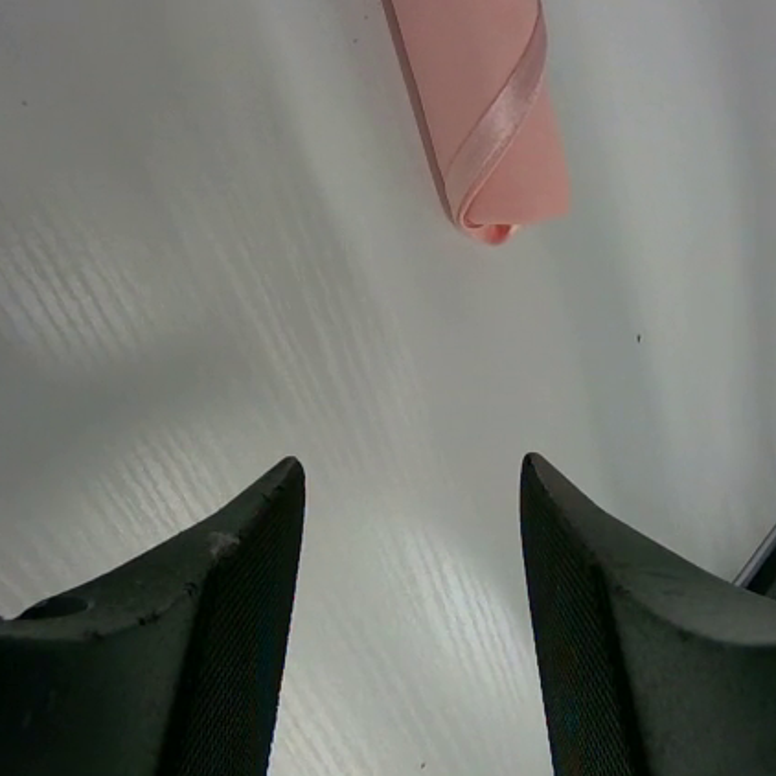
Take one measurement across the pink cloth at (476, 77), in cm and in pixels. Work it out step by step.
Real size ~ 3.5 cm
Opposite edges: (417, 93), (543, 60)
Size in the image = sqrt((543 - 417)**2 + (93 - 60)**2) = 130 px
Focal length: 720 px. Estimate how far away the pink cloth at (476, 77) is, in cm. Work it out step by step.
Depth = focal length * real size / size in the image = 720 * 3.5 / 130 = 19.4 cm
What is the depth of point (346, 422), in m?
0.210
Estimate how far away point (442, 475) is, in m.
0.239
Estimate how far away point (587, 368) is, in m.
0.283
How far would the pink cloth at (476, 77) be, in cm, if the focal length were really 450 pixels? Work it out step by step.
Depth = focal length * real size / size in the image = 450 * 3.5 / 130 = 12.1 cm
